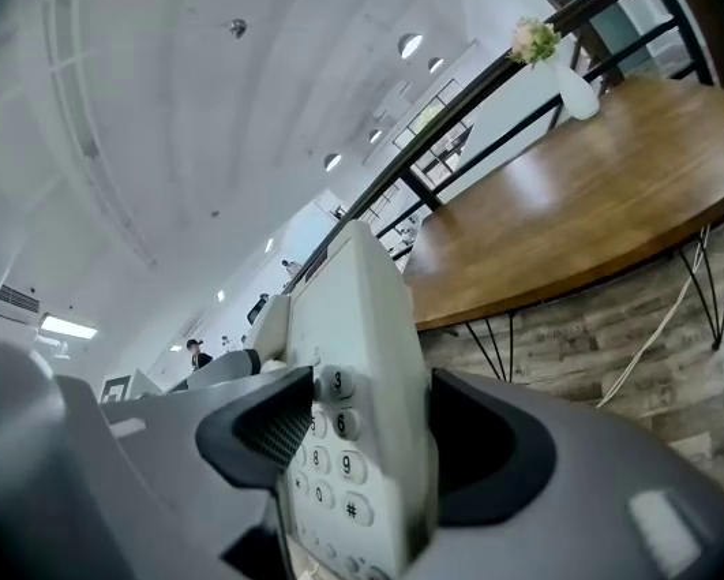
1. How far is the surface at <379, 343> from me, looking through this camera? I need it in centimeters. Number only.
8.7
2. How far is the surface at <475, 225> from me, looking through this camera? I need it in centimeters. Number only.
65.0
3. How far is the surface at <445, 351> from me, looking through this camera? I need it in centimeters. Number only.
163.6
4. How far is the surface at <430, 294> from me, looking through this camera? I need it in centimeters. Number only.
64.5
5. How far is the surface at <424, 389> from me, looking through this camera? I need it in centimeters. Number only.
8.8
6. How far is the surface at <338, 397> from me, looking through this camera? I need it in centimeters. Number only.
9.2
